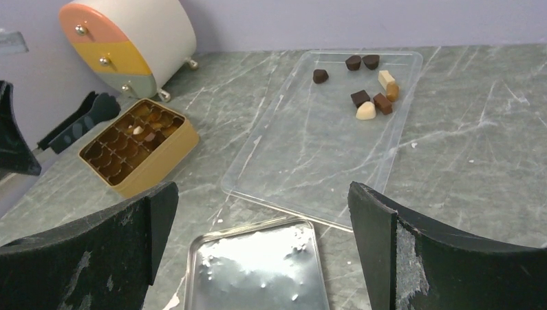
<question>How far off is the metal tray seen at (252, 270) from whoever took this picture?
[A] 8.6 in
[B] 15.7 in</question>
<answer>[B]</answer>
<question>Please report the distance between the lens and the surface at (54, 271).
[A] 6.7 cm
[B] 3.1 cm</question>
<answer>[A]</answer>
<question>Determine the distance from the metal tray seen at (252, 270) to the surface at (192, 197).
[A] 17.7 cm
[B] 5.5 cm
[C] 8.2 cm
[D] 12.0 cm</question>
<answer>[A]</answer>
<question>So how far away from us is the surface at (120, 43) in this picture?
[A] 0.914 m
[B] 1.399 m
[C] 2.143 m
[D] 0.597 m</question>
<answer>[D]</answer>
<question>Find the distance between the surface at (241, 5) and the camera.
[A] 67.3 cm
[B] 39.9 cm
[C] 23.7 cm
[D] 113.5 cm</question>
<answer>[A]</answer>
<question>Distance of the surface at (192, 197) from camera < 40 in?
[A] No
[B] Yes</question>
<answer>[B]</answer>
